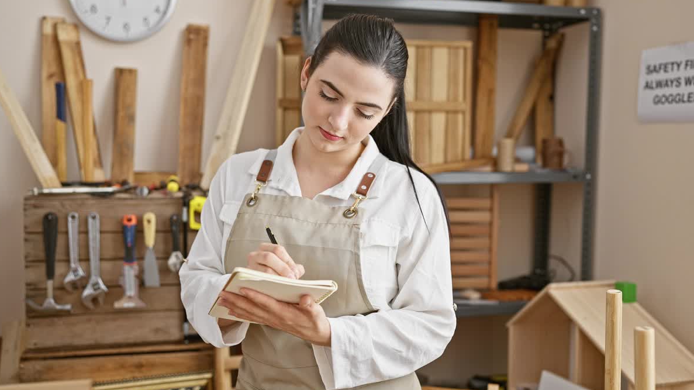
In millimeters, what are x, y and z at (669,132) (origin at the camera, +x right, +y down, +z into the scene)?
(1028, -199, 2161)

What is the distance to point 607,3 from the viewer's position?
2.52m

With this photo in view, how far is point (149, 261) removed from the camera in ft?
7.36

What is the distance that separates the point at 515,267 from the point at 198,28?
167cm

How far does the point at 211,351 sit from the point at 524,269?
1427mm

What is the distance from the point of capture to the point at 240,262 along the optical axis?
1.35 meters

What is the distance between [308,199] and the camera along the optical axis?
1390 millimetres

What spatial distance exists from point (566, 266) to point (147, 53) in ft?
6.26

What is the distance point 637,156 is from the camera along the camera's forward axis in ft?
7.65

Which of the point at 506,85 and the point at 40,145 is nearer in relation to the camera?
the point at 40,145

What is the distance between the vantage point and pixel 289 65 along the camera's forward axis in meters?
2.67

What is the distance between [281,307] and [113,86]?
176 centimetres

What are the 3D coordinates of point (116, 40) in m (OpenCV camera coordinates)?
(-0.87, -0.58, 2.59)

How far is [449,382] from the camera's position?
9.78 feet

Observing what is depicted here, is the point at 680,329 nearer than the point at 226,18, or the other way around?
the point at 680,329

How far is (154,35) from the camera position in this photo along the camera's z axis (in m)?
2.65

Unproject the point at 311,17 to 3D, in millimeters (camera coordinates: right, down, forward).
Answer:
(-121, -603, 2327)

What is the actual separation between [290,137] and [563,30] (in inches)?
71.0

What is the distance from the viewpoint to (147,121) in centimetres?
267

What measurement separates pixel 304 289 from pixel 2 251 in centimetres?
194

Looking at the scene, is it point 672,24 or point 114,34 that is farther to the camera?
point 114,34
